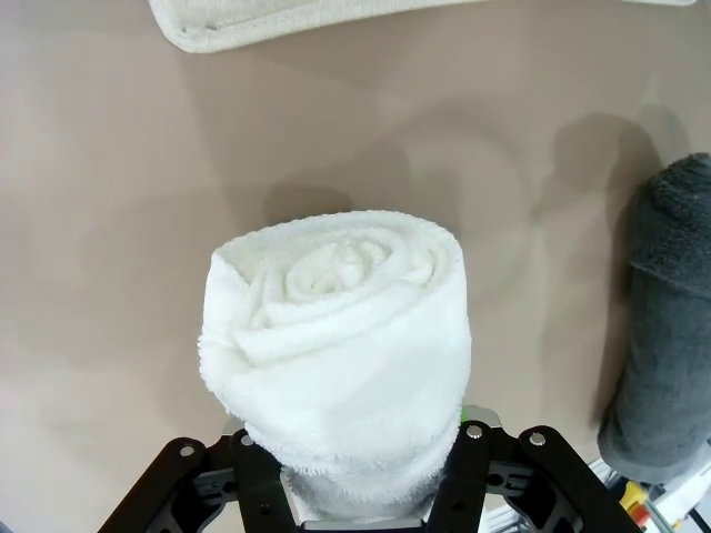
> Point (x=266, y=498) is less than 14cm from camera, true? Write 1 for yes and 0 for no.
1
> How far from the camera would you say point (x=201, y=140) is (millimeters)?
~132mm
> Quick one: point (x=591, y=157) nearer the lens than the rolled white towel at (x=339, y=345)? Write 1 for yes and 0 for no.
0
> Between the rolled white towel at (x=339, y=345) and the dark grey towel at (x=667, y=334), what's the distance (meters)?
~0.167m
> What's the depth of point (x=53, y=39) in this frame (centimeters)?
~10.3cm
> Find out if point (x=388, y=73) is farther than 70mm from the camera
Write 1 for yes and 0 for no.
1
